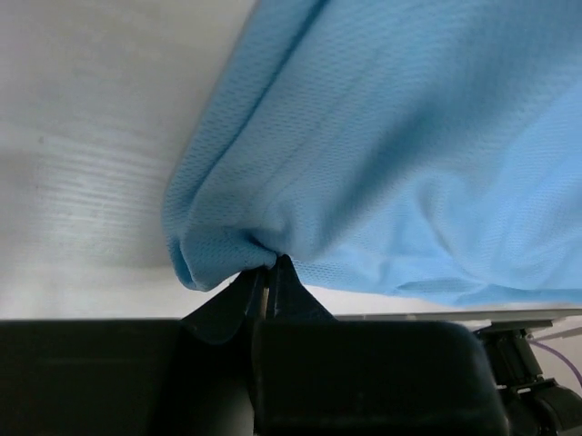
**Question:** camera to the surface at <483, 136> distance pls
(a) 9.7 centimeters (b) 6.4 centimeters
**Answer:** a

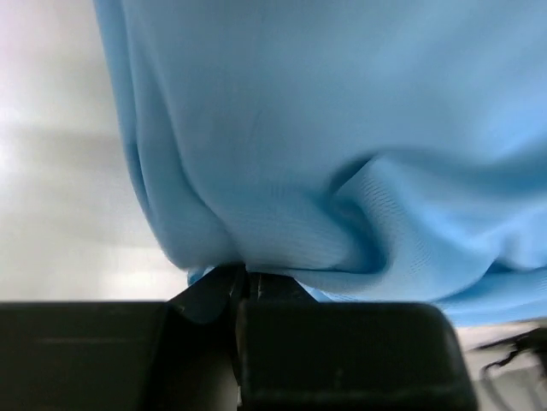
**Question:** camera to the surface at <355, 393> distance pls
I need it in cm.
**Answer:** 2.9 centimeters.

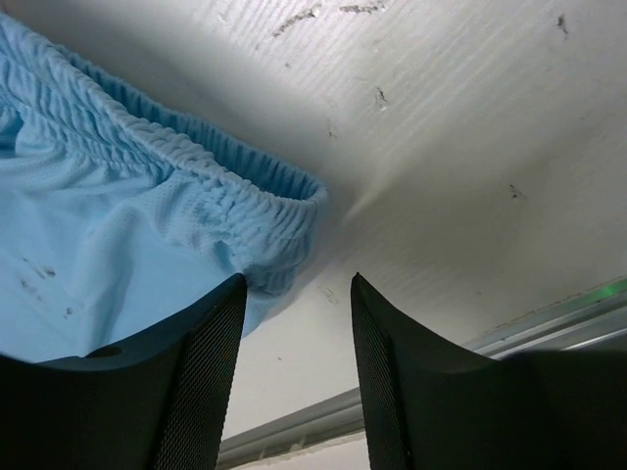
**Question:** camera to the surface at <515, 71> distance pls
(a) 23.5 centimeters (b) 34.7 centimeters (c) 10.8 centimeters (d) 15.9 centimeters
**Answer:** c

